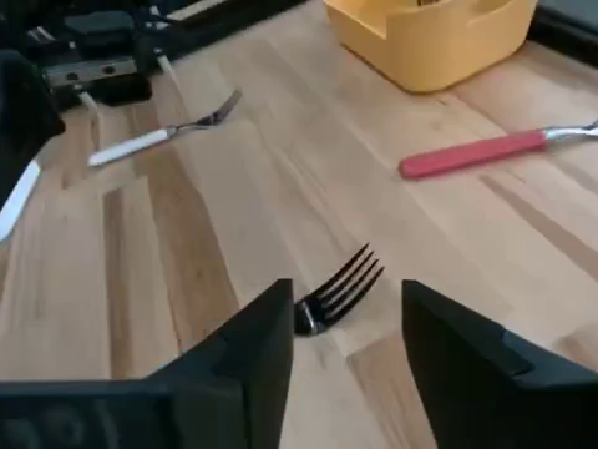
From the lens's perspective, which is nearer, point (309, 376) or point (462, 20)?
point (309, 376)

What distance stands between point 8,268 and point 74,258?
0.219ft

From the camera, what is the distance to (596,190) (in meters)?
0.236

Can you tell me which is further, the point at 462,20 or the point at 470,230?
the point at 462,20

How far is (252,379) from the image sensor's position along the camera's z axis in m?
0.061

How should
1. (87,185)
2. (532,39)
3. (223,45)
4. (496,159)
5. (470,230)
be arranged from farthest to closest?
(223,45), (87,185), (532,39), (496,159), (470,230)

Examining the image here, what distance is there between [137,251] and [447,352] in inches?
11.24

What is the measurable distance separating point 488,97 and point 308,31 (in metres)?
0.255

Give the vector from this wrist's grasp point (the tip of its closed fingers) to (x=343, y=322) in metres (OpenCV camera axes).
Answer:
(0.011, 0.037, 0.121)

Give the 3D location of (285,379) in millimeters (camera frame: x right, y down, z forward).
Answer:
(-3, 34, 89)

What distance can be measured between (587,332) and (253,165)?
25.8cm

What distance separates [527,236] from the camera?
9.04 inches

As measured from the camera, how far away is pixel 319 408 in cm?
20.3

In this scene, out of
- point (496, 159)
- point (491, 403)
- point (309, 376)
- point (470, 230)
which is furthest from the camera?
point (496, 159)

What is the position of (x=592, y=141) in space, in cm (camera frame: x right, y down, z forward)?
(19.5, -5.5, 26.0)

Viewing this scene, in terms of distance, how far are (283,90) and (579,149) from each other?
26.8 centimetres

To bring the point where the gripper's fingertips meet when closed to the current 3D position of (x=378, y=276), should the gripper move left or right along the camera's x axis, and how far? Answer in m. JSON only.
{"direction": "right", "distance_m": 0.029}

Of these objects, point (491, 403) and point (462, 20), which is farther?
point (462, 20)

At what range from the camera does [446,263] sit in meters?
0.234

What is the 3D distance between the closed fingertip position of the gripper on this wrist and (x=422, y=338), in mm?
26

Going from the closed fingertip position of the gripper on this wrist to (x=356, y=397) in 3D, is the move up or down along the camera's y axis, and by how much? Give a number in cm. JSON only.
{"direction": "down", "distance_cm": 6.8}

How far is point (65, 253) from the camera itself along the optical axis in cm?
33.9

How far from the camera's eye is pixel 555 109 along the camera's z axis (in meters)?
0.288

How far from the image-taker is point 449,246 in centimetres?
24.1

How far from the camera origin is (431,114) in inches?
12.73

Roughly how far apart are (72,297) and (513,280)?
0.299 meters

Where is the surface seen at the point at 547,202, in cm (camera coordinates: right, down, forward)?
(15.2, -1.3, 24.0)
